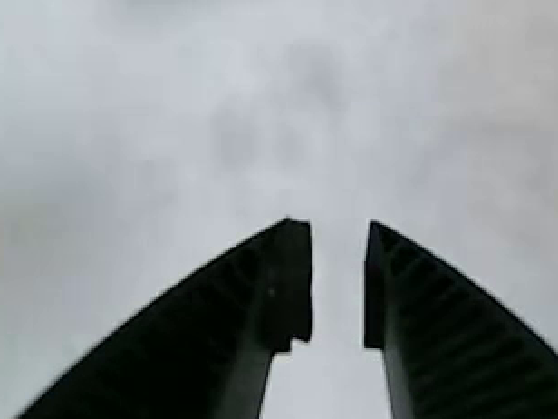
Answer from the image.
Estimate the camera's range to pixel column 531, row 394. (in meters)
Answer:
Around 0.094m.
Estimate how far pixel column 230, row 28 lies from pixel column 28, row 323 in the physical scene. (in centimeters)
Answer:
Around 9.8cm.
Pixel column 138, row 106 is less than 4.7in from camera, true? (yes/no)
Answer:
No.
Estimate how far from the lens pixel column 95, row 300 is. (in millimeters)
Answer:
Around 233mm.
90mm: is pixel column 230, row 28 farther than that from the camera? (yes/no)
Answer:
Yes.
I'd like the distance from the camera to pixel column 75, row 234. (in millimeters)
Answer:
Around 234mm.
